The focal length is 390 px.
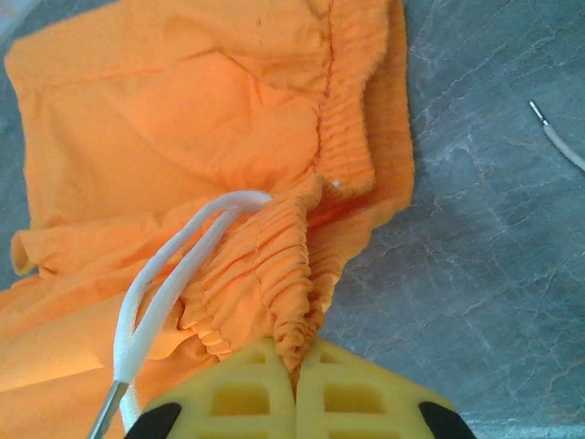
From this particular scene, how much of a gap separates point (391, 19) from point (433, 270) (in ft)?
0.553

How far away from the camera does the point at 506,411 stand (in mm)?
227

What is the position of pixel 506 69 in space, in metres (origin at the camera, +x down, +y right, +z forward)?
(-0.089, 0.128, 0.224)

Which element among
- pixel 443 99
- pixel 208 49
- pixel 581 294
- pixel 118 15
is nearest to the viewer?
pixel 581 294

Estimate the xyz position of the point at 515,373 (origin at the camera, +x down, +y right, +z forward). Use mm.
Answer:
(91, 132, 225)

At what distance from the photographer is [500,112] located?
0.226m

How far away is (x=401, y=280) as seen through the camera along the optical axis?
259 mm

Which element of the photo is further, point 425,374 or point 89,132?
point 89,132

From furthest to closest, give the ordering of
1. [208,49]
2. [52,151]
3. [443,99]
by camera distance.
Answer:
[52,151] > [208,49] > [443,99]

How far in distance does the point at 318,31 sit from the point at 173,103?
14.2 cm

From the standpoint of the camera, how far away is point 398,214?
26.0 centimetres

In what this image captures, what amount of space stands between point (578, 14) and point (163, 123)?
0.303 m

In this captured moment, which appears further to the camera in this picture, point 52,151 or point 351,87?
point 52,151

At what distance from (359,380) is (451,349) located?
0.665 ft

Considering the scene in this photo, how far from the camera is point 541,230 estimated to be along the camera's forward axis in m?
0.217

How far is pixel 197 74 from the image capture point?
0.321m

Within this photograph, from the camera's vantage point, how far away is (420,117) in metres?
0.251

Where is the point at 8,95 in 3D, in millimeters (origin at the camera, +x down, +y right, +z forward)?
(-172, -395, 535)

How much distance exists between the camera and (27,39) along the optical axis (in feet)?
1.525

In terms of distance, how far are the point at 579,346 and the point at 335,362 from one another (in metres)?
0.205

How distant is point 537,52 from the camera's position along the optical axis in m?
0.216

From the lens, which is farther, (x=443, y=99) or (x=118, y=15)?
(x=118, y=15)

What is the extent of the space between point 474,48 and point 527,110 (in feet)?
0.166
